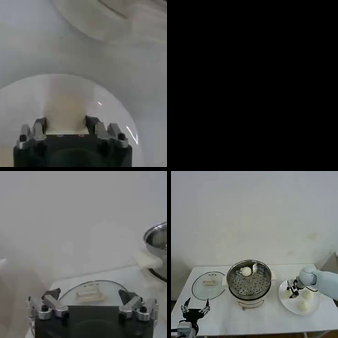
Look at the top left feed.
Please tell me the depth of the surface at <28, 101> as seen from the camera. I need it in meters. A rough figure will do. Maybe 0.22 meters.
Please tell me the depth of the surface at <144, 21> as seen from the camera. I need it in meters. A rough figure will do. Maybe 0.15 meters.
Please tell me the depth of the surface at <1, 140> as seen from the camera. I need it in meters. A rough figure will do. Maybe 0.21 meters.
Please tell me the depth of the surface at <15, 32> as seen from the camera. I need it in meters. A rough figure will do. Maybe 0.23 meters.
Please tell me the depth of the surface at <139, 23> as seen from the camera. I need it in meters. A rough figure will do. Maybe 0.15 meters.
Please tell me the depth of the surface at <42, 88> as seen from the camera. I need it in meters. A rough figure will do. Maybe 0.22 meters.
